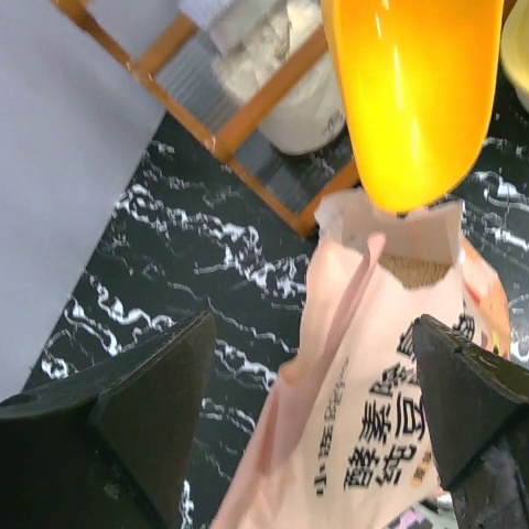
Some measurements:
Operator: Along the approach axis, how far is the yellow scoop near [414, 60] ahead of the jaws?
Robot: around 7.9 cm
Operator: Compute the distance from the fingertips to the bag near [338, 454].
Robot: around 11.2 cm
Operator: how far is the yellow scoop off the gripper centerline, left or right?
Robot: 3.8 cm right
